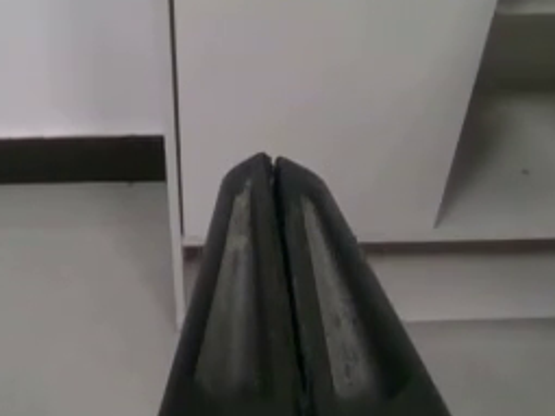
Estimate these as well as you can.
- Tell me whether the spot at (x=488, y=68) is closer to the camera than the spot at (x=292, y=142). True or false?
- false
- Which is the more distant of the spot at (x=449, y=133) and the spot at (x=144, y=255)?
- the spot at (x=144, y=255)
- Estimate the camera's range to the spot at (x=181, y=109).
- approx. 61 centimetres
- Estimate, in the real 3D scene, the distance from the spot at (x=488, y=68) to the spot at (x=449, y=133).
- approx. 30 centimetres
- Give the depth of the spot at (x=133, y=123) relative to the camera.
- approx. 91 centimetres
